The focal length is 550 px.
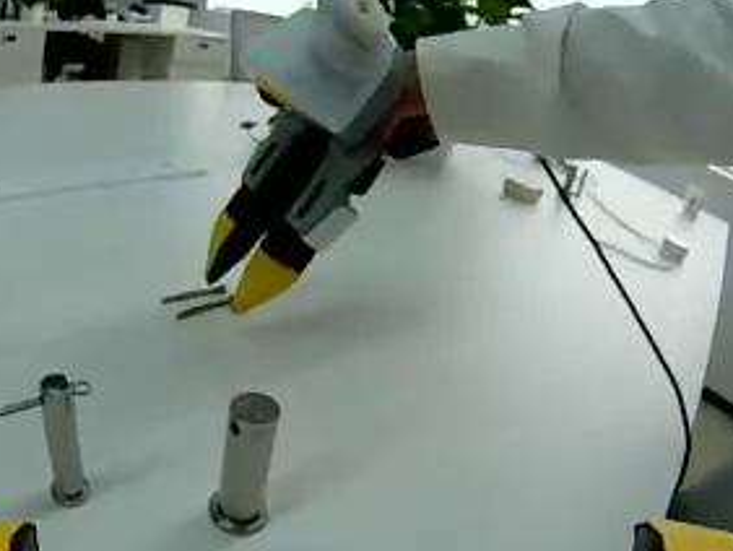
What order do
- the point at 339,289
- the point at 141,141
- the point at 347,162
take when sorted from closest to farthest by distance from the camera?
the point at 347,162 → the point at 339,289 → the point at 141,141

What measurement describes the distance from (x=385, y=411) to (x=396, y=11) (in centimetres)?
75.5

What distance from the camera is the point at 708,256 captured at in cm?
99.5

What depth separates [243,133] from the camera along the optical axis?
2.751 ft

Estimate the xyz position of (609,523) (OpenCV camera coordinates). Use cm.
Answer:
(14.2, 14.1, 27.1)

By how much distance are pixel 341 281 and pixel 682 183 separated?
209.2 cm

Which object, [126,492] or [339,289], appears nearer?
[126,492]

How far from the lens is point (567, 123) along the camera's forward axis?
296 millimetres

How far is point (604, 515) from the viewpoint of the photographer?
27.6 cm

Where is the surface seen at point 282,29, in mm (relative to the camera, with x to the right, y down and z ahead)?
(-42, -127, 261)

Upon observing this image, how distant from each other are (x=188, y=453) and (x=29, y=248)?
245 mm

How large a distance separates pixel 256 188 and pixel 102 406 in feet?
0.52

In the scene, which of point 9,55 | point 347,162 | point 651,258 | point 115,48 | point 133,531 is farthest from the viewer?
point 115,48

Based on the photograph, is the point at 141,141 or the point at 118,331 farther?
the point at 141,141

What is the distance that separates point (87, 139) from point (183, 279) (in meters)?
0.39

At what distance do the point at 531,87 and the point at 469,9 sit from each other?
65.5cm

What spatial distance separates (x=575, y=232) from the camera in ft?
2.68

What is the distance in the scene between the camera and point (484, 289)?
520mm

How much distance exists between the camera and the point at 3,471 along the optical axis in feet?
0.65

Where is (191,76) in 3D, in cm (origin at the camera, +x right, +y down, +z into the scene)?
(-103.4, -120.3, 302.2)

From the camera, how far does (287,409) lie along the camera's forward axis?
0.30m

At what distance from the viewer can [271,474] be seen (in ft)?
0.83
